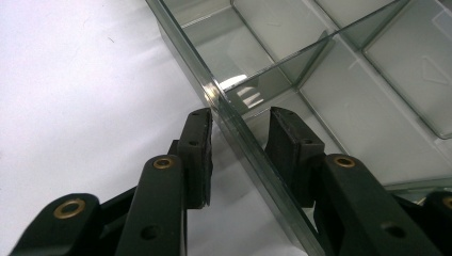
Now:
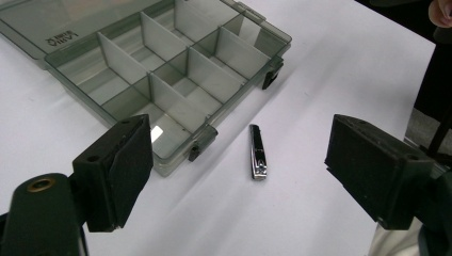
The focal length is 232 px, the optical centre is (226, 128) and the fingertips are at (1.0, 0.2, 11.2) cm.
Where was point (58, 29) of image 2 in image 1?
out of view
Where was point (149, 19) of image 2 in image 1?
out of view
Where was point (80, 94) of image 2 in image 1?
[182, 45]
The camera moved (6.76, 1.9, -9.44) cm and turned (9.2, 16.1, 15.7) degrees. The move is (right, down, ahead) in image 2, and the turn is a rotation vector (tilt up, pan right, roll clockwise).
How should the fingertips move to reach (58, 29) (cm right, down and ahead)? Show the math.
In image 1: out of view, so can't triangulate
Depth by eye ≈ 22.7 cm
Right of the camera ≈ -16.6 cm
Down from the camera ≈ -9.8 cm
From the fingertips = (right, down, depth) - fingertips = (-16.6, -9.8, 22.7) - (1.0, 0.2, 11.2) = (-17.6, -10.0, 11.5) cm
Is that point where the fingertips would close? no
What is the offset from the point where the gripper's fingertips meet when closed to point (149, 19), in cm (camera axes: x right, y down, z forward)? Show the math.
In image 1: out of view, so can't triangulate
Depth by eye ≈ 22.1 cm
Right of the camera = (x - centre x) * depth / focal length = (149 - 226) * 22.1 / 232 = -7.3 cm
Down from the camera = (y - centre y) * depth / focal length = (19 - 128) * 22.1 / 232 = -10.4 cm
From the fingertips = (right, down, depth) - fingertips = (-7.3, -10.4, 22.1) - (1.0, 0.2, 11.2) = (-8.3, -10.6, 10.9) cm
Is that point where the fingertips would close? no
